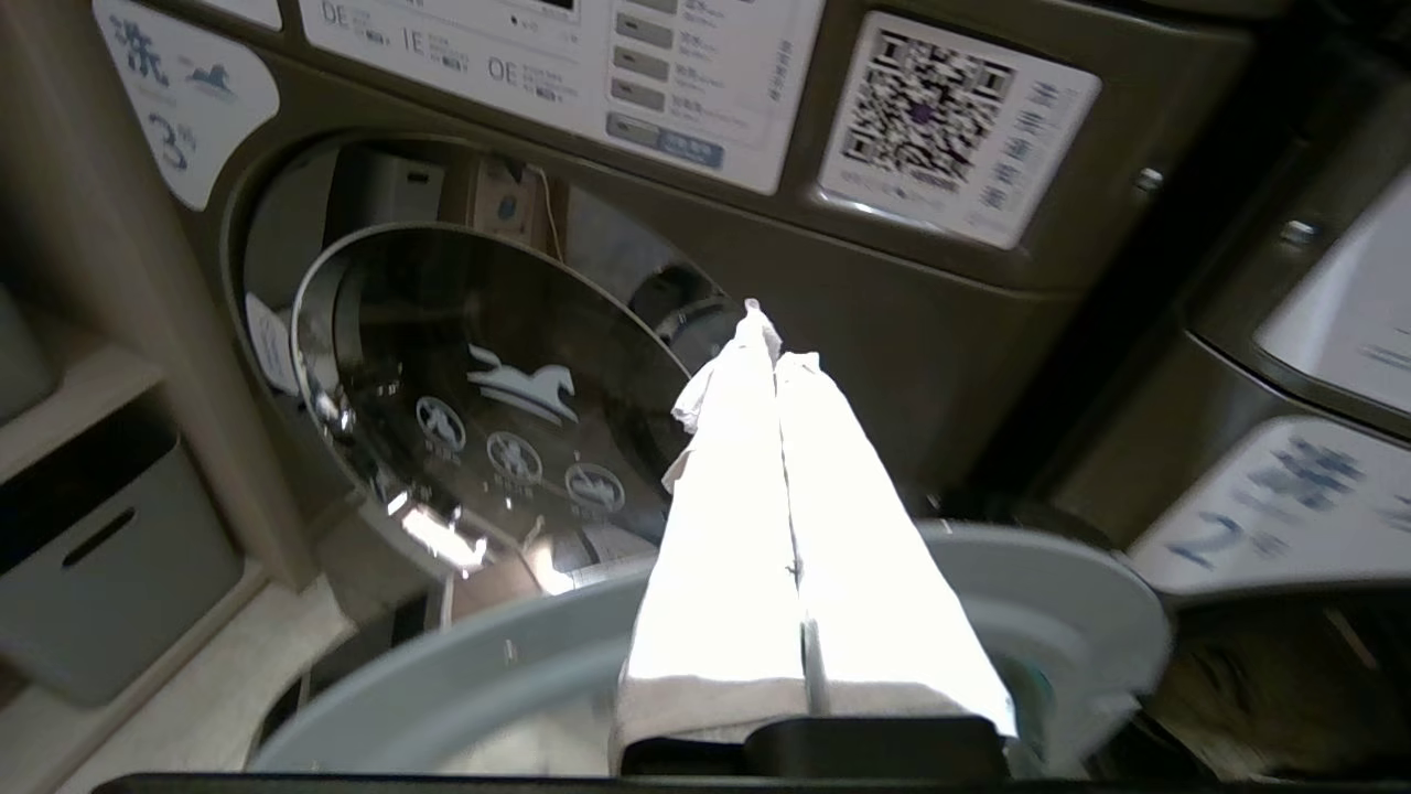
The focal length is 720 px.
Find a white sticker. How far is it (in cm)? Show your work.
Pixel: (962, 111)
Edges: (841, 103), (1057, 164)
Apparent span = √((1057 - 841)² + (164 - 103)²) = 224 px
Physical span ≈ 10.6 cm
Depth = focal length × physical span / apparent span = 720 × 10.6 / 224 = 34.1 cm
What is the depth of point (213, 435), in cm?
81.2
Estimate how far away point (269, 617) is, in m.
1.083
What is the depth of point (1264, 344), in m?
0.345
